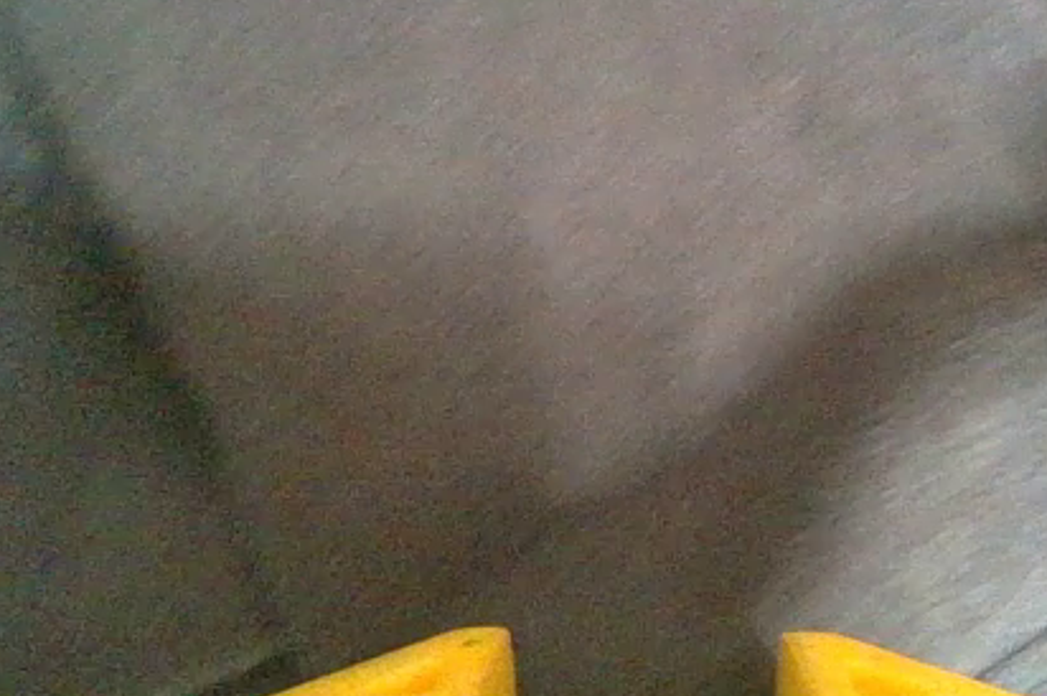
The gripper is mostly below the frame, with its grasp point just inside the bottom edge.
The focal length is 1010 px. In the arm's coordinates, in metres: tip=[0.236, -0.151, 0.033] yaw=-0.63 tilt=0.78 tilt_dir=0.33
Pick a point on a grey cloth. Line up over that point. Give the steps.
Grey cloth: pixel (588, 80)
Going straight down, the gripper lands at: (583, 657)
Offset right in the picture ≈ 0.004 m
Offset up in the picture ≈ 0.066 m
Picture right, in the arm's axes = (cos(yaw), sin(yaw)) = (cos(-0.63), sin(-0.63)) = (0.808, -0.589)
Picture up, in the arm's axes = (-sin(yaw), cos(yaw)) = (0.589, 0.808)
Move = offset right × picture right + offset up × picture up = 0.004 × (0.808, -0.589) + 0.066 × (0.589, 0.808) = (0.042, 0.051) m
Target = tip + move = (0.236, -0.151) + (0.042, 0.051) = (0.278, -0.100) m
Distance to move = √(0.042² + 0.051²) = 0.066 m
Lined up before the move (within 0.02 m)? 0.066 ≥ 0.02, so no
